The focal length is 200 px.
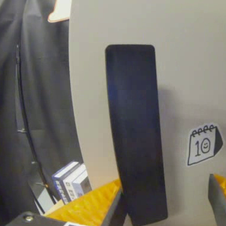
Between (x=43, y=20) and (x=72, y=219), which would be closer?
(x=72, y=219)

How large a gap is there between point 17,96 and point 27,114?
0.410 ft

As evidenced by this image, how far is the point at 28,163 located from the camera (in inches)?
39.64

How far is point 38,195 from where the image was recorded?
3.216 feet

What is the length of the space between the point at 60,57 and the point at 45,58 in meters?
0.086

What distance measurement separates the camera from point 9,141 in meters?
0.946

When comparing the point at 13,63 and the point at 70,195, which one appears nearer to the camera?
the point at 70,195

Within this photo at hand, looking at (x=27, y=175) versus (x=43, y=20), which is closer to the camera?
(x=43, y=20)

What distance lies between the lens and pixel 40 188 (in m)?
1.015

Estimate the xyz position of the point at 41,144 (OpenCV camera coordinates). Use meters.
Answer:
(-0.385, 0.184, 0.975)

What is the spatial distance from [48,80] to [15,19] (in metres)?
0.484

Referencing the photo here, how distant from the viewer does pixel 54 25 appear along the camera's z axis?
85.9 centimetres

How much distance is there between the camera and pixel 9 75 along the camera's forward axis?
93.0 centimetres

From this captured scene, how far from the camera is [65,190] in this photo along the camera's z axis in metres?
0.579

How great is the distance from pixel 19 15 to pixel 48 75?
481mm

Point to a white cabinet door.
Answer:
(202, 77)

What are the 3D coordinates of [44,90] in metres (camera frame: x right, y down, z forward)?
(-0.345, -0.116, 0.924)

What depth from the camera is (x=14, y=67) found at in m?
0.943
